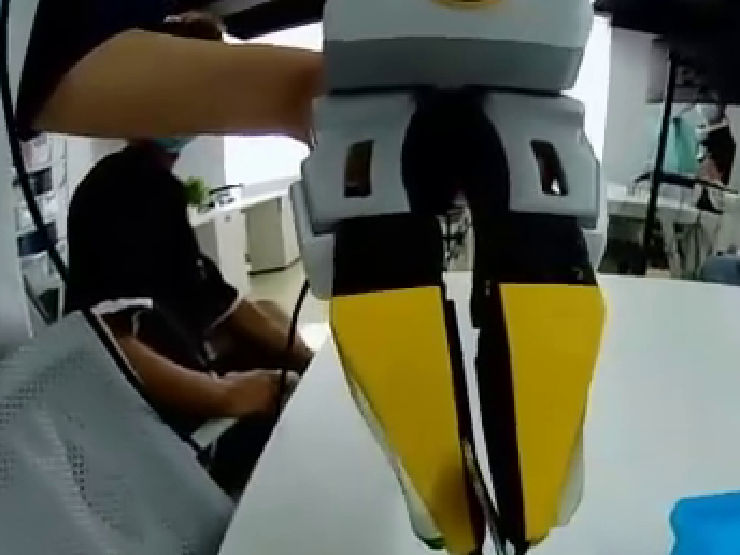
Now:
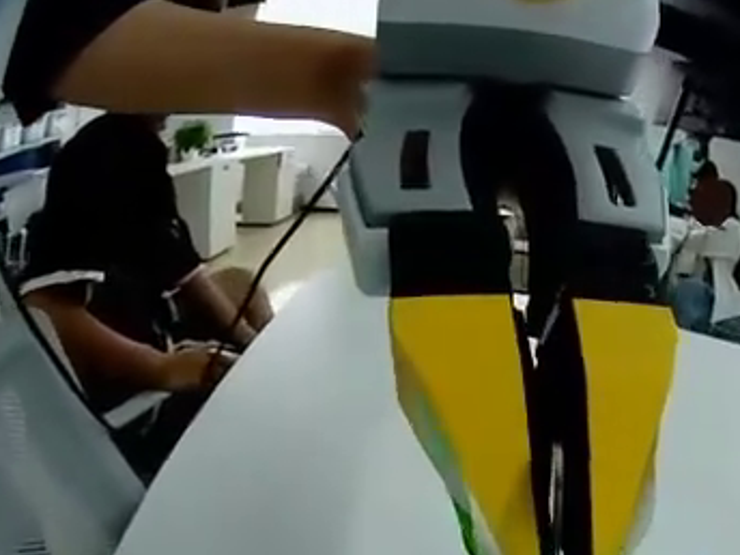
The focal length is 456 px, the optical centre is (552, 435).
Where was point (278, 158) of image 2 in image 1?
[277, 202]
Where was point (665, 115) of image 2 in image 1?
[658, 91]
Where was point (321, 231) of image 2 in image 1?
hidden
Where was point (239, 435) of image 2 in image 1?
[337, 427]
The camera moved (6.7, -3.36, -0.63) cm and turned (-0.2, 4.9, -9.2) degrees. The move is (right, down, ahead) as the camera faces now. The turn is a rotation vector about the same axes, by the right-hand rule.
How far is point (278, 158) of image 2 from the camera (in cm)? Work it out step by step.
In image 1: (277, 202)
Lens distortion: too large to triangulate
Depth by eye ≈ 275.7 cm
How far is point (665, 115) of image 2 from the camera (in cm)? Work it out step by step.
In image 1: (658, 91)
Lens distortion: too large to triangulate
Depth by eye ≈ 154.0 cm
